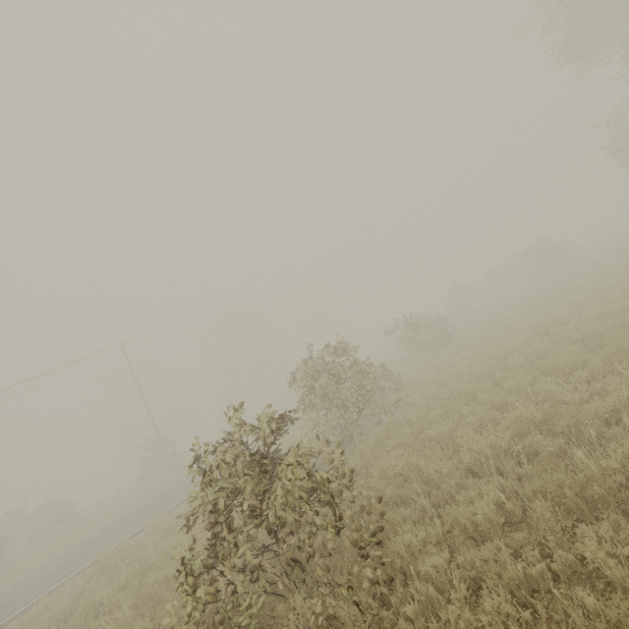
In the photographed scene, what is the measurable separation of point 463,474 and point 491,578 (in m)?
2.26

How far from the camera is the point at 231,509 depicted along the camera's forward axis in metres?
4.61

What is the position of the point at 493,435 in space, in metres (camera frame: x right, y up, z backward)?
(3.10, -2.10, -5.44)

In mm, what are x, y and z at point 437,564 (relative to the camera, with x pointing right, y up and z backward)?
(1536, -3114, -3916)

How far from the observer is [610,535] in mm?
3357

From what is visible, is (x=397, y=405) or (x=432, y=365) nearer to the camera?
(x=397, y=405)

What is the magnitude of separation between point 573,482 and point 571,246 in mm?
33407

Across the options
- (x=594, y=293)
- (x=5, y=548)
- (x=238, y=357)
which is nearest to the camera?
(x=594, y=293)

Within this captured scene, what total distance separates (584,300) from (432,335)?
7.11 m

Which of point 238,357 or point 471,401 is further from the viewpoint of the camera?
point 238,357

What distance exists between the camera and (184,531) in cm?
1035

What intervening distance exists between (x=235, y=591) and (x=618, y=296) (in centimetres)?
1377

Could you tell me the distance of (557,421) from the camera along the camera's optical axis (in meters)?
5.50

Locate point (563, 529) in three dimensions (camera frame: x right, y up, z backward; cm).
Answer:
(294, -253, -371)

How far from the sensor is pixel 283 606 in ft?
14.1

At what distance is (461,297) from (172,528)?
33.5 meters

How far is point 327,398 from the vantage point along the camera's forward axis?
32.9 feet

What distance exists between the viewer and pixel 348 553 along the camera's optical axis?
16.1 ft

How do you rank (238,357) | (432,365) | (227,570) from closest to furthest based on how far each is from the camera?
(227,570)
(432,365)
(238,357)

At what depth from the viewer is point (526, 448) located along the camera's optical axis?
5426 mm

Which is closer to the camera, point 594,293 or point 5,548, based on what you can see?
point 594,293
